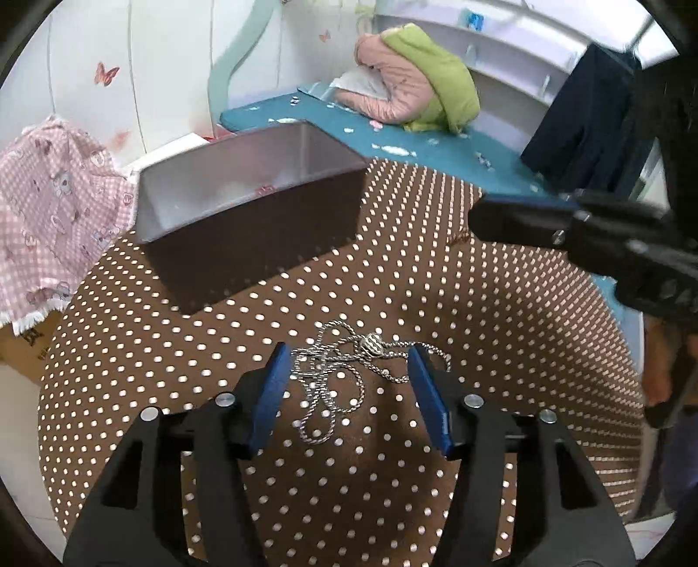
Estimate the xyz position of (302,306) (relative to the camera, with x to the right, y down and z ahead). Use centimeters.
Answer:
(-3.0, 1.6, 16.9)

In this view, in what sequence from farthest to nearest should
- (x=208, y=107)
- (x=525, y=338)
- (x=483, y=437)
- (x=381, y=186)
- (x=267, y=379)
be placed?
(x=208, y=107)
(x=381, y=186)
(x=525, y=338)
(x=267, y=379)
(x=483, y=437)

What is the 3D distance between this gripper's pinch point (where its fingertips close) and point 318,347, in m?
0.03

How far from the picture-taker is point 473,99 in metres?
0.99

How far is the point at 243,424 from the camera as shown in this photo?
0.221 feet

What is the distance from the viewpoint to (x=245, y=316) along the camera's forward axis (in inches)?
6.28

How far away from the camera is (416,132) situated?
109.9 cm

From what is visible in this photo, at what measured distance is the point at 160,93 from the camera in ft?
2.49

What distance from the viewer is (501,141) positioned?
1.25m

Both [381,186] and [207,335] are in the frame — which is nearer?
[207,335]

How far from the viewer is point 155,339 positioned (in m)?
0.14

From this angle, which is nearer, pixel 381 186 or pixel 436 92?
pixel 381 186

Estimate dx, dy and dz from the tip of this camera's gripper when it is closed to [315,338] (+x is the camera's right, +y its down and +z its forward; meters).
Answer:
(-0.020, -0.001, 0.026)

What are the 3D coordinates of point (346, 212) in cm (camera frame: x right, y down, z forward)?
(-0.2, -4.6, 17.6)

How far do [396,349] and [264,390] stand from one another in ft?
0.31

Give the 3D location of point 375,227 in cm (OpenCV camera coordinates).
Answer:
(2.3, -4.6, 22.2)

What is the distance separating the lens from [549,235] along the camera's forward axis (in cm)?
8.0

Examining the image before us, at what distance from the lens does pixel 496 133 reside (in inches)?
48.80

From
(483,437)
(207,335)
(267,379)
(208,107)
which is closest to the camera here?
(483,437)

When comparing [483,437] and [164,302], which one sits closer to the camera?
[483,437]

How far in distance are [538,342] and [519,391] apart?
4.9 centimetres

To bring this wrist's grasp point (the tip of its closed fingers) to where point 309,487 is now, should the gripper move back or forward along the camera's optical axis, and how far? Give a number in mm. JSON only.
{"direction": "back", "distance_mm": 26}

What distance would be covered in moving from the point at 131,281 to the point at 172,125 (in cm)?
127.9

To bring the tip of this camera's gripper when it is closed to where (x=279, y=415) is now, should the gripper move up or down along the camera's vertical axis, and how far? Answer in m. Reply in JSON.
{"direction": "down", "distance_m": 0.037}

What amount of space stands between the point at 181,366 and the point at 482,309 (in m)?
0.21

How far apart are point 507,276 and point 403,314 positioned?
0.11 meters

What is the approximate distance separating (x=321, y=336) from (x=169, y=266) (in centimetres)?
9.6
